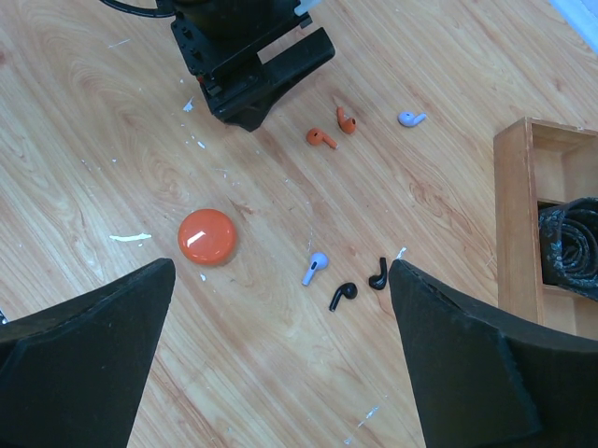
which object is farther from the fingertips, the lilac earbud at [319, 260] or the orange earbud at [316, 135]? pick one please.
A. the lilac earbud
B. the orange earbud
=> B.
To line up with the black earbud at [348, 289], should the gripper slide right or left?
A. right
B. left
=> A.
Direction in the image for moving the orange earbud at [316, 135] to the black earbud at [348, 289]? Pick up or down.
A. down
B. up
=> A.
